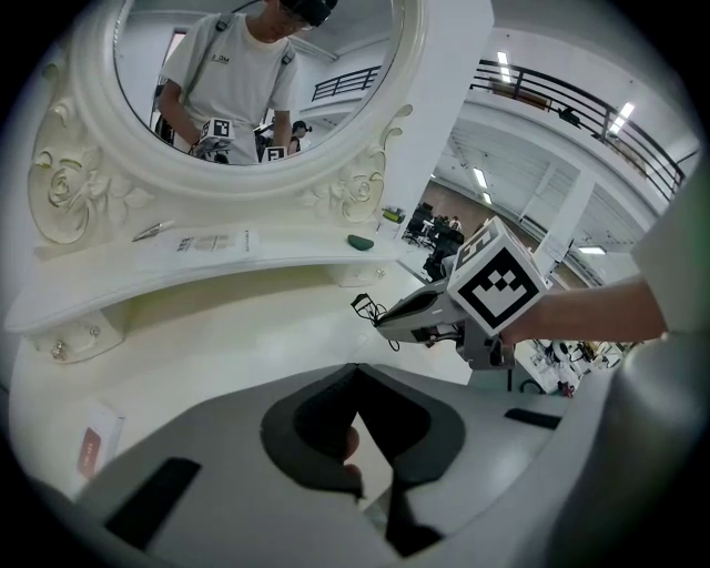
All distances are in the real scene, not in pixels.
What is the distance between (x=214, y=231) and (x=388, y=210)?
426mm

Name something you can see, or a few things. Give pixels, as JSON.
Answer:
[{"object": "ornate oval mirror", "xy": [240, 78]}]

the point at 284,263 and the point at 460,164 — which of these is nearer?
the point at 284,263

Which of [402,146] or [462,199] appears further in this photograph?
[462,199]

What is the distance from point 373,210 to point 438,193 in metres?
5.23

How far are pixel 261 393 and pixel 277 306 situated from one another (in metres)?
0.21

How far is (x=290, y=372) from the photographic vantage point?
0.19 metres

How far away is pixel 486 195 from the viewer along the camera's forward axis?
371.8 cm

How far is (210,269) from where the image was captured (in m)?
0.15

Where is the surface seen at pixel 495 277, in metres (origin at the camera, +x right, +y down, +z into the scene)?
(0.109, -0.004, 0.109)

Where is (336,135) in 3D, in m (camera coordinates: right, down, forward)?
(-0.034, -0.270, 0.247)

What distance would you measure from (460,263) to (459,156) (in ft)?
15.63

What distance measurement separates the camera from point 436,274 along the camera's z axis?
8.422 feet

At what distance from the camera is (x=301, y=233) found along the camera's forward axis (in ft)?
0.96

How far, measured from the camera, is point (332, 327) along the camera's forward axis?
0.882 ft

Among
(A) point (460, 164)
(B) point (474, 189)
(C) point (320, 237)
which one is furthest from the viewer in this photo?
(B) point (474, 189)

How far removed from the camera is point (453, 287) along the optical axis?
0.416 feet

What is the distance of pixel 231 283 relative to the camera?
0.26 m
